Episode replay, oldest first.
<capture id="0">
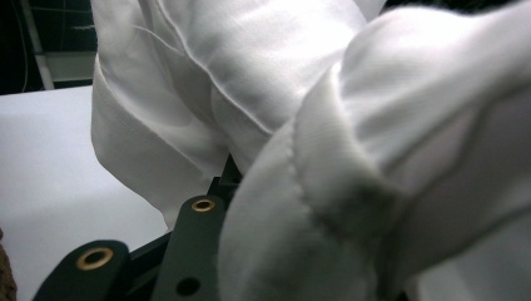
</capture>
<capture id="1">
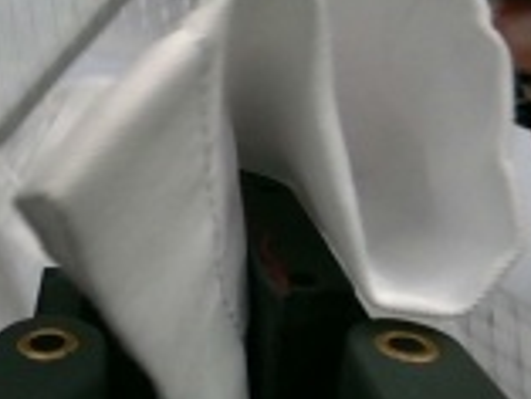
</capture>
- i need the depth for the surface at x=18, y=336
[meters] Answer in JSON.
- {"answer_m": 0.072}
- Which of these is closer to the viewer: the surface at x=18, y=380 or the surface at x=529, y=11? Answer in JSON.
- {"answer": "surface at x=18, y=380"}
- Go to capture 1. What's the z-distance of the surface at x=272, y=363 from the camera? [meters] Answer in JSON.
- {"answer_m": 0.081}
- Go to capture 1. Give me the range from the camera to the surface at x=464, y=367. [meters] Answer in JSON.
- {"answer_m": 0.074}
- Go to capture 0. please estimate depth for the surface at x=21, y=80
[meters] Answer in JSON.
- {"answer_m": 1.350}
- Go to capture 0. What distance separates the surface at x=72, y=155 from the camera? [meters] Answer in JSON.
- {"answer_m": 0.278}
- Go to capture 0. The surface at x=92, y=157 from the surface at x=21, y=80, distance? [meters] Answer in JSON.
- {"answer_m": 1.533}
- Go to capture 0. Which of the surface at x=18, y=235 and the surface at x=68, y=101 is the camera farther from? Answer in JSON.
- {"answer": "surface at x=68, y=101"}
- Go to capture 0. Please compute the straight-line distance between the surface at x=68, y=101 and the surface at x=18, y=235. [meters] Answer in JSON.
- {"answer_m": 0.234}
